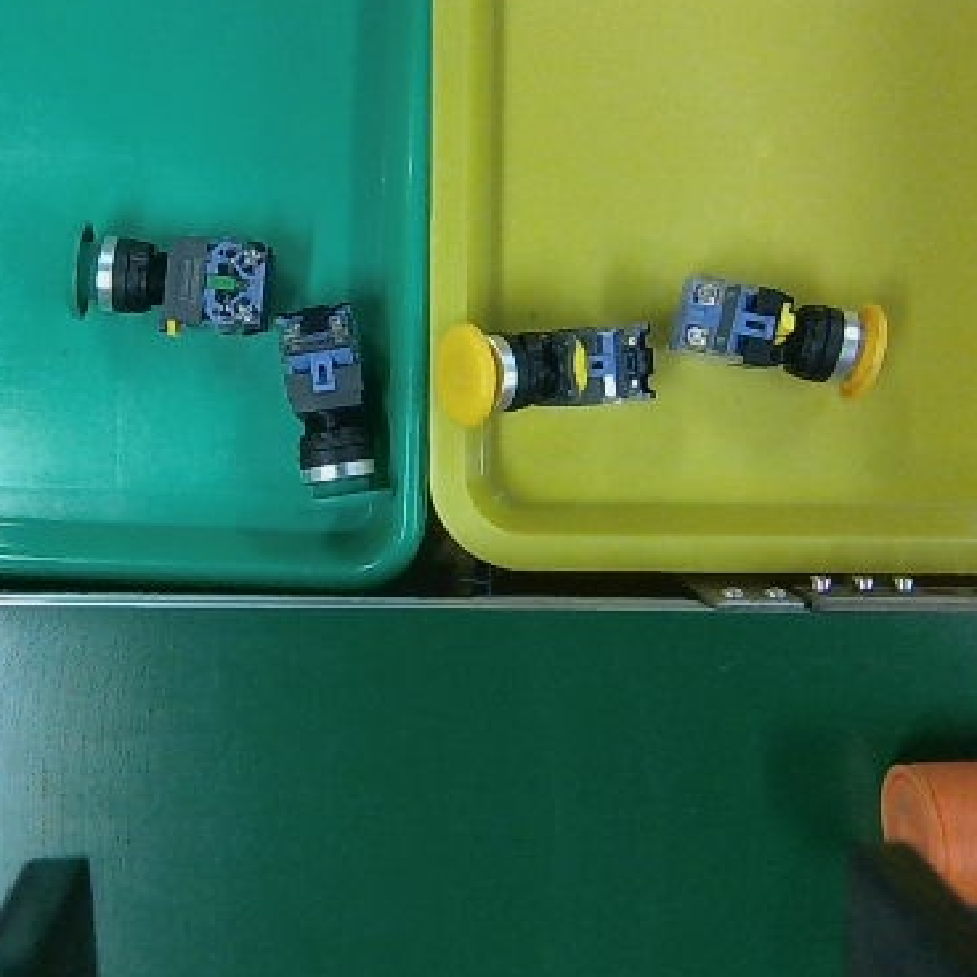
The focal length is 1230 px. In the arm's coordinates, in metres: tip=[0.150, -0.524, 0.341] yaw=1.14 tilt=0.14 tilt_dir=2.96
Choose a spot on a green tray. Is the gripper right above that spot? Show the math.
Green tray: pixel (118, 14)
Where the gripper would land: (434, 618)
Offset right in the picture ~ -0.122 m
Offset up in the picture ~ 0.238 m
Picture right, in the arm's axes = (cos(yaw), sin(yaw)) = (cos(1.14), sin(1.14)) = (0.418, 0.909)
Picture up, in the arm's axes = (-sin(yaw), cos(yaw)) = (-0.909, 0.418)
Move = offset right * picture right + offset up * picture up = -0.122 * (0.418, 0.909) + 0.238 * (-0.909, 0.418) = (-0.267, -0.011) m
Goal = tip + move = (0.150, -0.524) + (-0.267, -0.011) = (-0.117, -0.535) m
Distance to move = sqrt((-0.267)**2 + (-0.011)**2) = 0.267 m
Lined up (within 0.02 m)? 0.267 >= 0.02, so no
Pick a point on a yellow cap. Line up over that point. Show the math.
Yellow cap: pixel (465, 365)
Where the gripper would land: (434, 618)
Offset right in the picture ~ 0.013 m
Offset up in the picture ~ 0.090 m
Picture right, in the arm's axes = (cos(yaw), sin(yaw)) = (cos(1.14), sin(1.14)) = (0.418, 0.909)
Picture up, in the arm's axes = (-sin(yaw), cos(yaw)) = (-0.909, 0.418)
Move = offset right * picture right + offset up * picture up = 0.013 * (0.418, 0.909) + 0.090 * (-0.909, 0.418) = (-0.076, 0.049) m
Goal = tip + move = (0.150, -0.524) + (-0.076, 0.049) = (0.074, -0.475) m
Distance to move = sqrt((-0.076)**2 + 0.049**2) = 0.090 m
Already lined up (within 0.02 m)? 0.090 >= 0.02, so no
